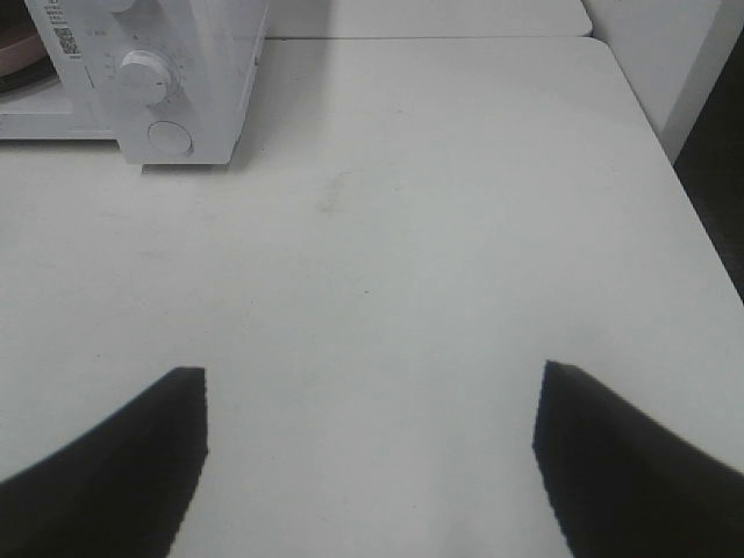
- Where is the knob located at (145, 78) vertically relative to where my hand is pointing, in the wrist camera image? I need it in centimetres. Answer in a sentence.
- For the arm to point straight at the knob located at (145, 78), its up/down shift in the gripper's own frame is 4.1 centimeters up.
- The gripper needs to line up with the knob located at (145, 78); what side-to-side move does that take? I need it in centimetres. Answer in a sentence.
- To line the gripper up with the knob located at (145, 78), it needs to move 16.0 centimeters left.
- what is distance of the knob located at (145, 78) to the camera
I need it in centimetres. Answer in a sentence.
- The distance from the camera to the knob located at (145, 78) comes out to 43.3 centimeters.
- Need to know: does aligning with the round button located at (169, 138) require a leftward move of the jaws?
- yes
